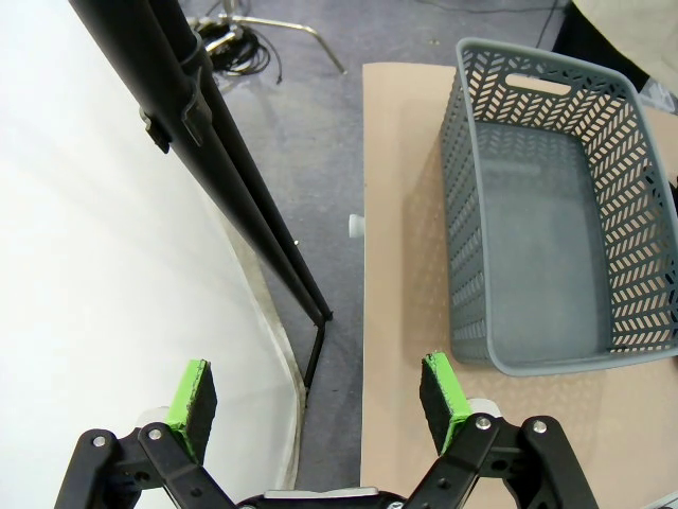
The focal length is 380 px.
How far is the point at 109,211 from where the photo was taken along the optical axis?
51.2cm

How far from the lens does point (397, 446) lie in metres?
0.34

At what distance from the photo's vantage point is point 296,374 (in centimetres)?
119.7

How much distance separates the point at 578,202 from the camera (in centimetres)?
40.3

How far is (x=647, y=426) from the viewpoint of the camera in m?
0.33

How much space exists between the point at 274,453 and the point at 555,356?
0.77 meters

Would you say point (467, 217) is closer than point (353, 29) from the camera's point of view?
Yes

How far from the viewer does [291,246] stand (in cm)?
49.9

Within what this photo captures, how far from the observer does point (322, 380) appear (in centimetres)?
125.1

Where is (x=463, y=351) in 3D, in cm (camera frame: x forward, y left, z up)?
(33.3, -11.4, -8.6)

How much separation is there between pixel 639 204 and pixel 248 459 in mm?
778

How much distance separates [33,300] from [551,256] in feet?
1.76

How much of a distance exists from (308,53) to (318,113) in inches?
14.04

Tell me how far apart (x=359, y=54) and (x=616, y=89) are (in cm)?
144.0

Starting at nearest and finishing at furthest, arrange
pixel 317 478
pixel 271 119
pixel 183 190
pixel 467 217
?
pixel 467 217
pixel 183 190
pixel 317 478
pixel 271 119

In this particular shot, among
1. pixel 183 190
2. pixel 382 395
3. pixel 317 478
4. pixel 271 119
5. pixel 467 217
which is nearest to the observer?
pixel 467 217

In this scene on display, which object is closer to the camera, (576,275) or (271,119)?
(576,275)

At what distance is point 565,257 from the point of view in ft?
1.26

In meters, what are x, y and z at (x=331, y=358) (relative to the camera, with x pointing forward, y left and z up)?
(1.269, 0.028, -0.342)

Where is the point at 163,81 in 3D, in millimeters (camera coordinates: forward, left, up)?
(143, 76, 77)

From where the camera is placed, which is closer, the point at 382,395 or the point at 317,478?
the point at 382,395

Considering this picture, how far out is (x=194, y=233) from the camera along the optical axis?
933mm

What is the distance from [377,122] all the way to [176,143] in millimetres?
303
